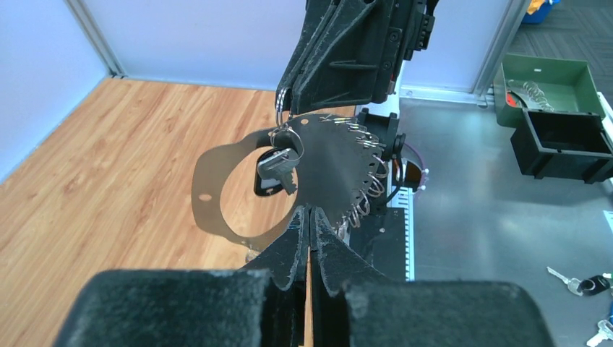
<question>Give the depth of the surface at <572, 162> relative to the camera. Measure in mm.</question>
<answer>Measured from the camera, the surface at <572, 162> is 560 millimetres away.</answer>
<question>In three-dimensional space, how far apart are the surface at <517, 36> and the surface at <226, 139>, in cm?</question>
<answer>The direct distance between the surface at <517, 36> and the surface at <226, 139> works out to 278.2 centimetres.</answer>
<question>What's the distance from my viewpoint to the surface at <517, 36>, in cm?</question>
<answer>The surface at <517, 36> appears at a camera distance of 249.6 centimetres.</answer>
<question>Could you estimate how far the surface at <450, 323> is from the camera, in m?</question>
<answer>The surface at <450, 323> sits 0.031 metres from the camera.</answer>
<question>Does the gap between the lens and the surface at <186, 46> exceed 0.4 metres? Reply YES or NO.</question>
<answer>YES</answer>
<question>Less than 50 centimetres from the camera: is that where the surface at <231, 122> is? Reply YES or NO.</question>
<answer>NO</answer>
